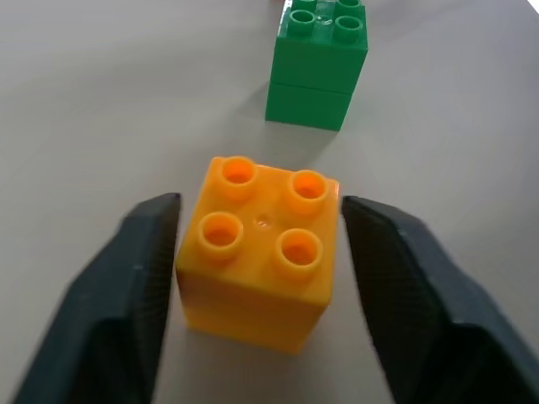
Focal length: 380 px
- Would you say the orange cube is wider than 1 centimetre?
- Yes
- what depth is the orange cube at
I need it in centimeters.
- Approx. 8.3 centimetres
